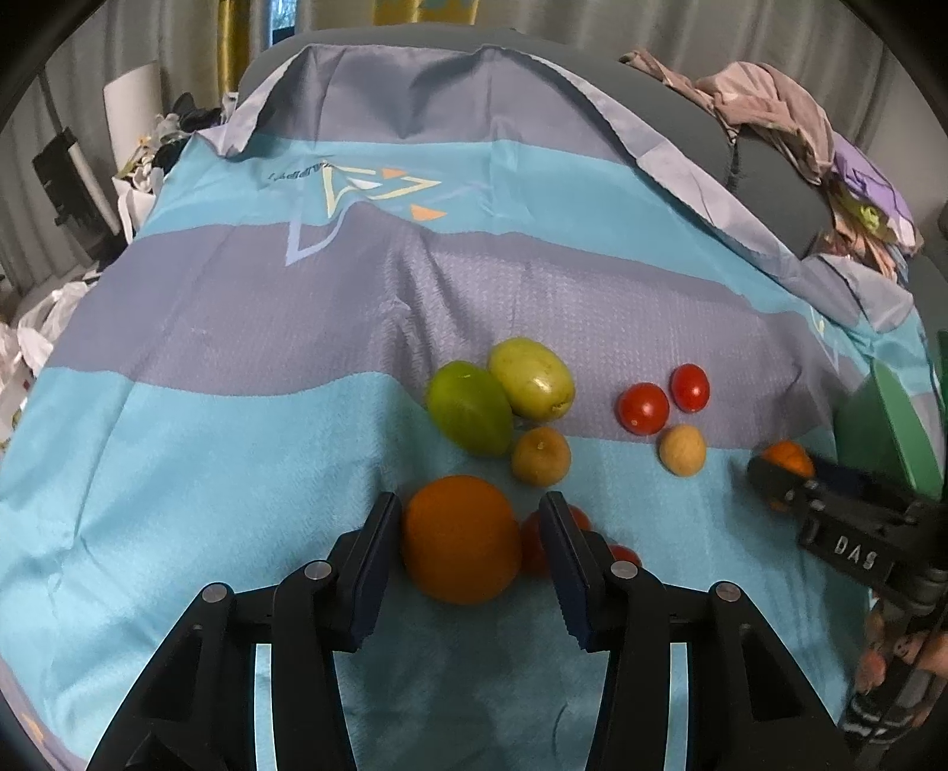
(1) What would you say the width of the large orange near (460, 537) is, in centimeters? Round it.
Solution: 4 cm or so.
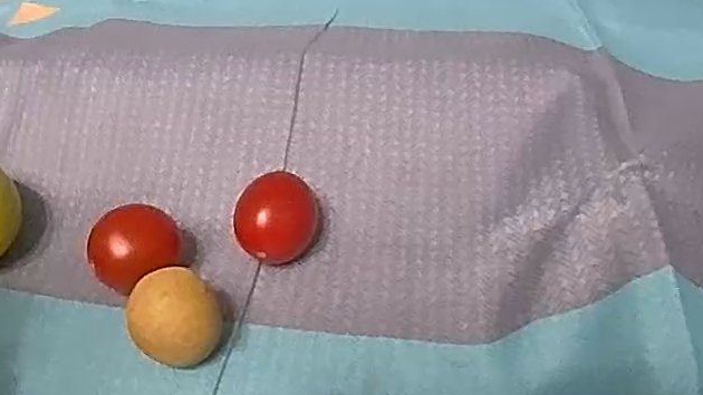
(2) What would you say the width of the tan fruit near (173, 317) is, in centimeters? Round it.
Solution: 3 cm or so.
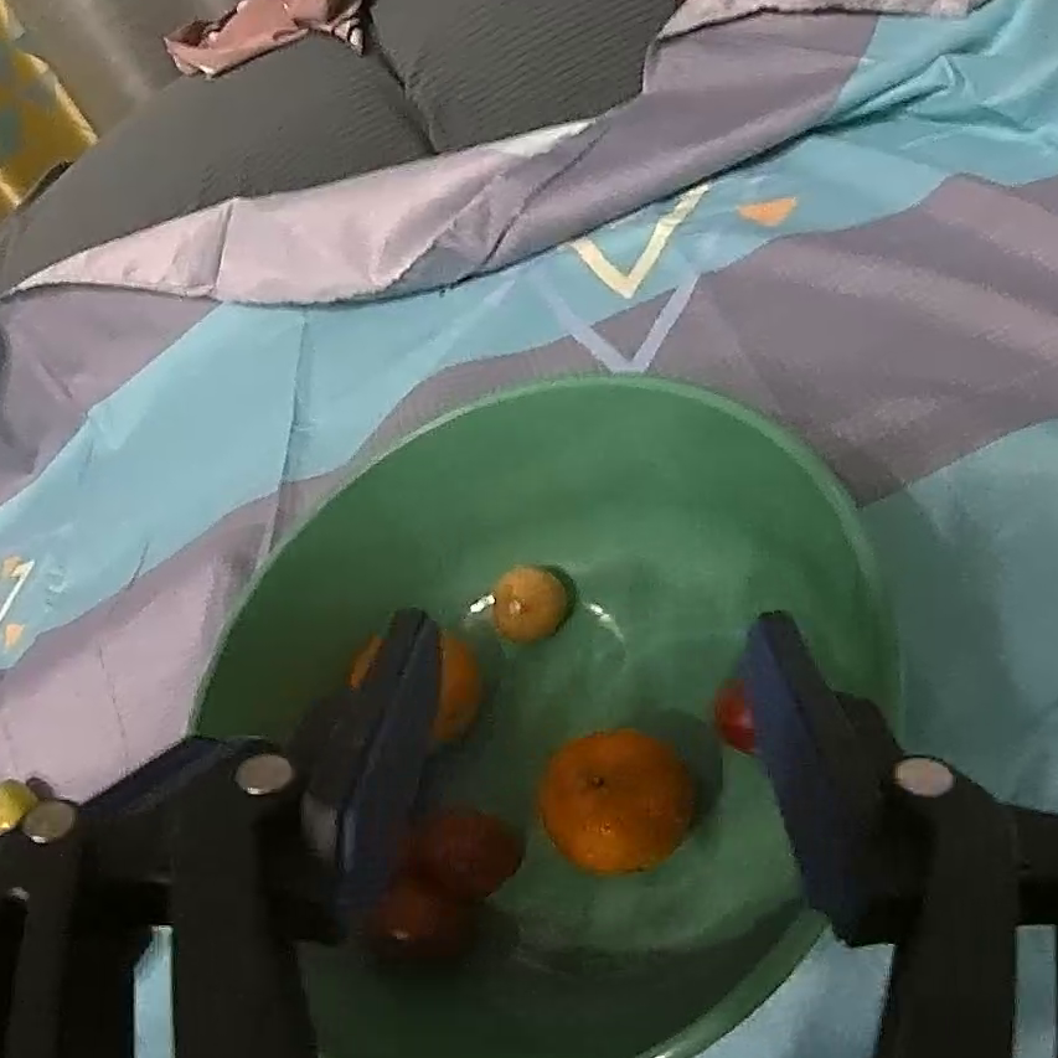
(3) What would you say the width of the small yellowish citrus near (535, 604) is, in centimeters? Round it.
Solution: 3 cm or so.
